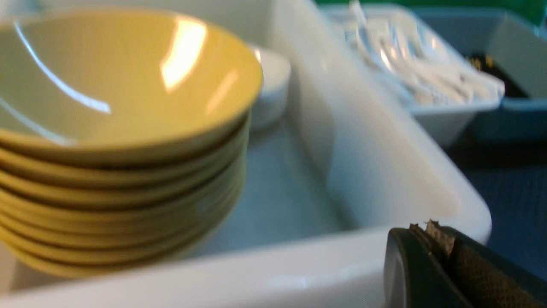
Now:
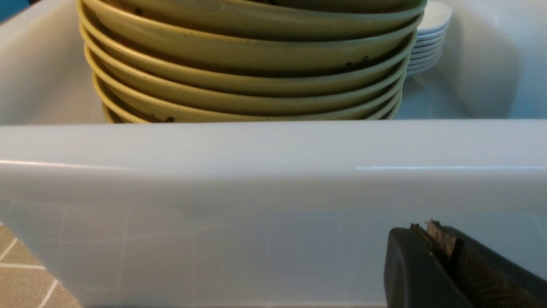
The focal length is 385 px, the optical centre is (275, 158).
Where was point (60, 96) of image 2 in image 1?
out of view
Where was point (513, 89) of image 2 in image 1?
[330, 137]
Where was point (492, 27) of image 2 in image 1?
[317, 86]
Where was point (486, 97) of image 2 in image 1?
[317, 138]
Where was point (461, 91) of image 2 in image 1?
[303, 129]
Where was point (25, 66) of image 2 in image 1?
out of view
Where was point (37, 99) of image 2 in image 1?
out of view
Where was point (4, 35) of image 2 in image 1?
out of view
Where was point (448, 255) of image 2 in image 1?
on the gripper
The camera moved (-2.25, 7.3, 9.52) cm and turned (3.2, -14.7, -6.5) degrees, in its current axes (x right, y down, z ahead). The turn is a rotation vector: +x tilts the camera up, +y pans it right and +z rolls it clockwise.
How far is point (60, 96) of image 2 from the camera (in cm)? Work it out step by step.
Same point in image 1: out of view, so can't triangulate
Depth by eye ≈ 24.6 cm
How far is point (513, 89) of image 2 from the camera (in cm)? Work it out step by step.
Same point in image 1: (330, 137)
Lens distortion: small
Without the rotation = (330, 137) rotated by (-3.2, 14.7, 6.5) degrees = (438, 171)
Shift in y = 171 - 89 = 82 px
Pixels from centre = 171 - 158 = 13 px
Depth = (focal length * move down - pixels from centre * move ahead) / shift = (385 * 7.3 - 13 * 9.52) / 82 = (2810.5 - 123.76) / 82 = 2686.74 / 82 = 32.8 cm
